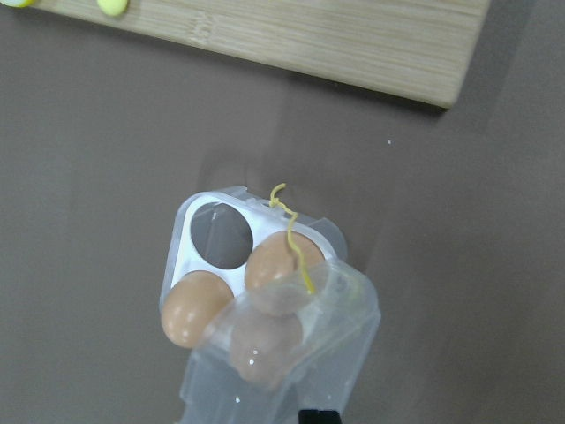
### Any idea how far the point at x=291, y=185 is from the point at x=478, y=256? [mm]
112 millimetres

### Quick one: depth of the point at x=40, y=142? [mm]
318 millimetres

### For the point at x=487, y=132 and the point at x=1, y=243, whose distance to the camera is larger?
the point at x=1, y=243

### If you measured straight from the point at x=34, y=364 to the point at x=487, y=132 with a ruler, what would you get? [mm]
419 millimetres

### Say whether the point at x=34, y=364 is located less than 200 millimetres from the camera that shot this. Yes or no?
no

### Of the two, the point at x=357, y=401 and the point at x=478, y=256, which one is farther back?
the point at x=357, y=401

